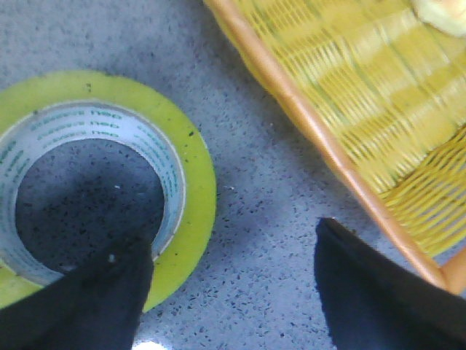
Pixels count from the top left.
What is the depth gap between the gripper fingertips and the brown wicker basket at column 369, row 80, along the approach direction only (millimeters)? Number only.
179
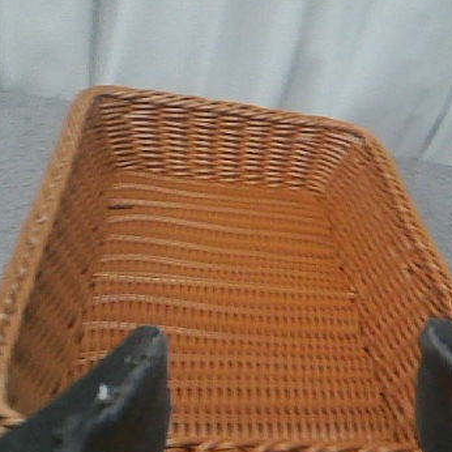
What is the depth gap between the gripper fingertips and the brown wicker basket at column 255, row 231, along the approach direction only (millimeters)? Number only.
347
